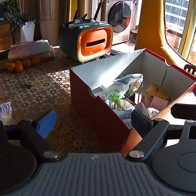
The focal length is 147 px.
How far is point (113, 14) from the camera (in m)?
1.897
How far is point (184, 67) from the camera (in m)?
0.421
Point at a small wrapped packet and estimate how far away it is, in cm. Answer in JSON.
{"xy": [0, 112], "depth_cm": 29.0}
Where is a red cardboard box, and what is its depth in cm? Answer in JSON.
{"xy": [134, 57], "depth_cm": 46.2}
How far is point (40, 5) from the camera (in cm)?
156.9
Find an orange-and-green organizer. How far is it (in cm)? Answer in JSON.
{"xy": [93, 43], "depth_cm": 56.2}
